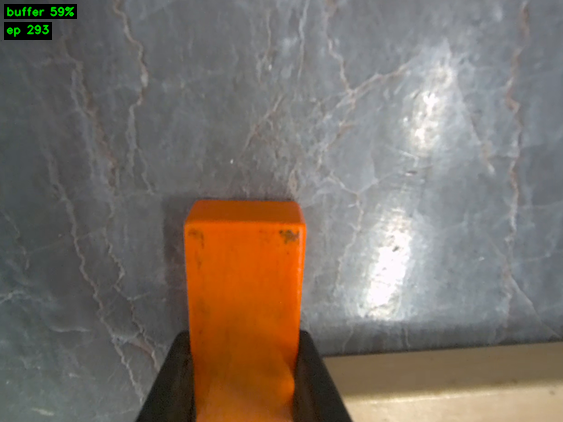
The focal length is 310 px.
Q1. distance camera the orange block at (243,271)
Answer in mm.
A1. Approximately 75 millimetres.

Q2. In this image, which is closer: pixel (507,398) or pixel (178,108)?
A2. Pixel (178,108).

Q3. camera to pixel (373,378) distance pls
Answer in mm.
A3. Approximately 100 millimetres.

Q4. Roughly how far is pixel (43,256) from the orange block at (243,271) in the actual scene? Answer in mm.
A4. Approximately 63 millimetres.

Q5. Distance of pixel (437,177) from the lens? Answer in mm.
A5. Approximately 89 millimetres.

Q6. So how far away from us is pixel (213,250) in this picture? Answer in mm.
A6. Approximately 72 millimetres.

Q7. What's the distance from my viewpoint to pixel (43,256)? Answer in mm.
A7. Approximately 86 millimetres.

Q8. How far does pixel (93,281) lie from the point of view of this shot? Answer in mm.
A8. Approximately 90 millimetres.

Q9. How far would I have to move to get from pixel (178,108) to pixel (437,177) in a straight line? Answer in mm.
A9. Approximately 72 millimetres.

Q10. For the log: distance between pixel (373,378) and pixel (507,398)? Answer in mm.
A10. Approximately 36 millimetres.

